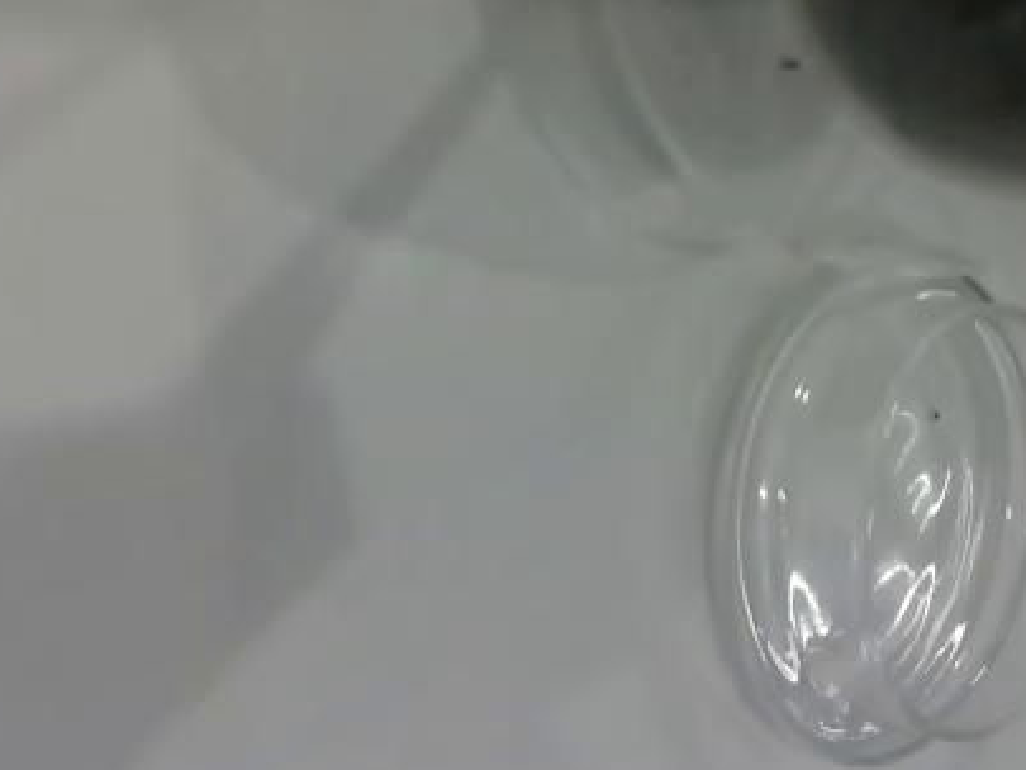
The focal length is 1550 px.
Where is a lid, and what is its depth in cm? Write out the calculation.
Position in the image: (903, 487)
Edges: (868, 761), (933, 261)
Size in pixels = sqrt((933 - 868)^2 + (761 - 261)^2) = 504 px
Real size: about 9.2 cm
Distance from the camera = focal length * real size / size in pixels = 1550 * 9.2 / 504 = 28.3 cm
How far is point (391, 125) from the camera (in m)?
0.200
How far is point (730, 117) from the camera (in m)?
0.246
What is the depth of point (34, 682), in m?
0.169
